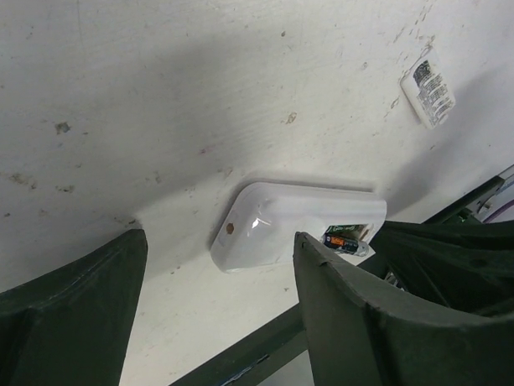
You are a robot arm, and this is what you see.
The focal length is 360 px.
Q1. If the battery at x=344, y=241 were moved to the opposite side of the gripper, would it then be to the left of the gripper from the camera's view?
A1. yes

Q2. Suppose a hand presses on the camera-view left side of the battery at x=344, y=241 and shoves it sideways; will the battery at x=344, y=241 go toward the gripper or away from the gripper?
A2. away from the gripper

